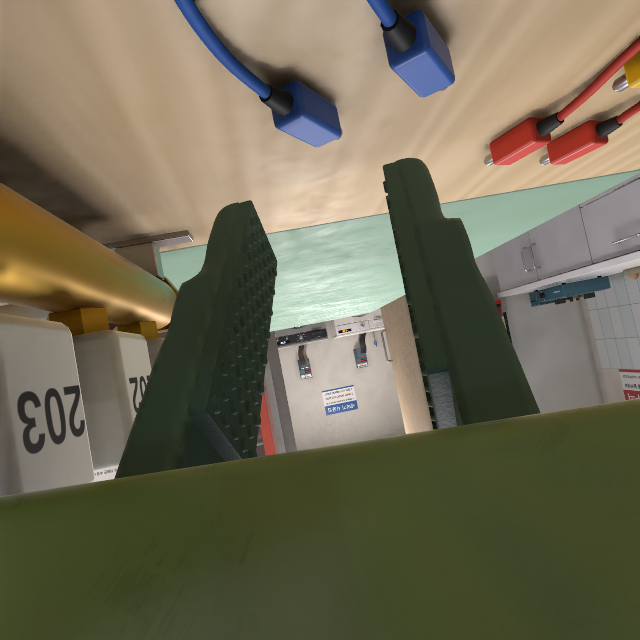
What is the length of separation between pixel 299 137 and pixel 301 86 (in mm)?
18

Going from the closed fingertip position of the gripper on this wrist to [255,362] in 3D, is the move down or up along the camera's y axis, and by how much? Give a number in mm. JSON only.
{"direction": "down", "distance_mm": 47}

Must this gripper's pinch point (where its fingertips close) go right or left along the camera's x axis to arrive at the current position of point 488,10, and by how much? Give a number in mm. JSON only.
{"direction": "right", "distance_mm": 49}

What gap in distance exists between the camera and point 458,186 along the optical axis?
32.1 centimetres

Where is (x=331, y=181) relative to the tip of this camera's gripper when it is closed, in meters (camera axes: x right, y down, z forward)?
(0.005, -0.040, 0.122)

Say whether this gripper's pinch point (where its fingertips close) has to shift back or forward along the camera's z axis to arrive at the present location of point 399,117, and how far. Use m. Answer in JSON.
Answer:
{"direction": "forward", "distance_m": 0.061}

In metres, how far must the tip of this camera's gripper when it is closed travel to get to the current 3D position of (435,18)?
0.062

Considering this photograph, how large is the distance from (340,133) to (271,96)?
0.036 metres

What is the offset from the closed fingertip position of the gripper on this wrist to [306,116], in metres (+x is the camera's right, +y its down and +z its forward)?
(-0.006, -0.031, 0.018)

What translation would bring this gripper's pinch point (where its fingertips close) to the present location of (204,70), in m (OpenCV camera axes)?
(-0.037, -0.039, 0.004)

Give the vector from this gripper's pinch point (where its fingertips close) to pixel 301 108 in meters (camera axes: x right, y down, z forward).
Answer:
(-0.008, -0.033, 0.016)

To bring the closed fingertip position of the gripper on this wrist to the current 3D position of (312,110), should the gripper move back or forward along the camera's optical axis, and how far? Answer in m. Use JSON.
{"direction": "forward", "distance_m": 0.021}

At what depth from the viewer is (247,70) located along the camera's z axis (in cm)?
14.2

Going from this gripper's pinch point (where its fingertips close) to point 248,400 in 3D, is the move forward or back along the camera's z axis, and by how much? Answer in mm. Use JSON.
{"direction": "back", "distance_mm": 45}

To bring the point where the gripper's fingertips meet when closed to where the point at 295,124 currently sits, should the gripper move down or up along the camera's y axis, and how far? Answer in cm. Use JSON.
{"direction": "up", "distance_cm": 3.0}

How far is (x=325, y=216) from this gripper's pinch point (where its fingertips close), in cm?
19.3

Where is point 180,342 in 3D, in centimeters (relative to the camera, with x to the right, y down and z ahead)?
(-2.7, 0.4, 9.1)

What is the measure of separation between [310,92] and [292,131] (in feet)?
0.046

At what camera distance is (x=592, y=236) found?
1964 mm

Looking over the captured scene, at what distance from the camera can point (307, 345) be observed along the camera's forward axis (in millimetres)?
5832
